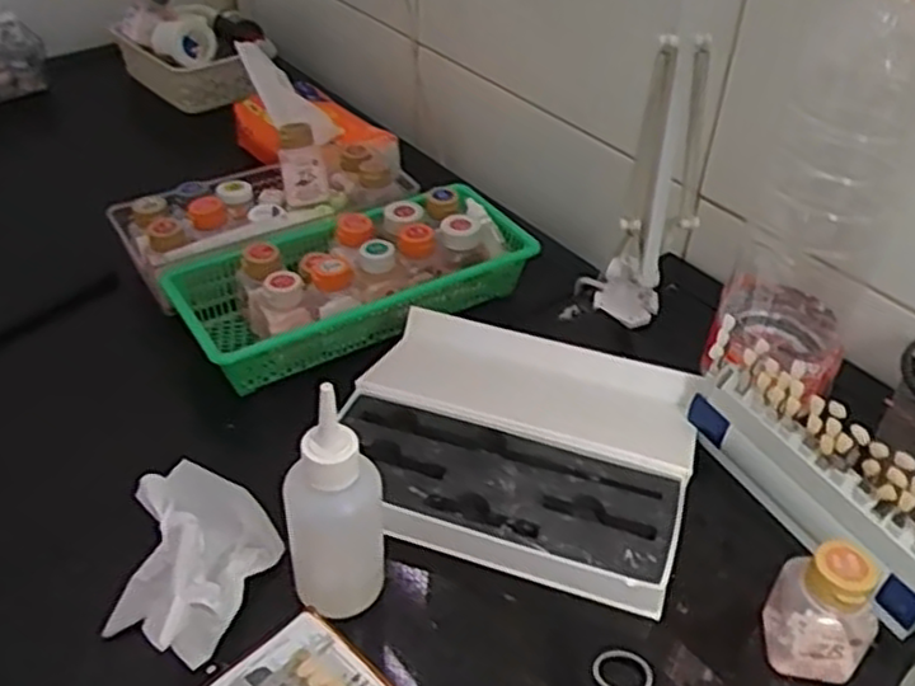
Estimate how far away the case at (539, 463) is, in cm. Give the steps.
Endpoints: (340, 413), (686, 498)
Actual size ≈ 22.1 cm
Size in pixels = sqrt((686 - 340)^2 + (498 - 413)^2) = 356 px
Focal length ≈ 870 px
Depth = focal length * actual size / size in pixels = 870 * 22.1 / 356 = 54.0 cm
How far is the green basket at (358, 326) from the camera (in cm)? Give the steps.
Endpoints: (197, 343), (514, 221)
Actual size ≈ 29.5 cm
Size in pixels = sqrt((514 - 197)^2 + (343 - 221)^2) = 340 px
Depth = focal length * actual size / size in pixels = 870 * 29.5 / 340 = 75.5 cm
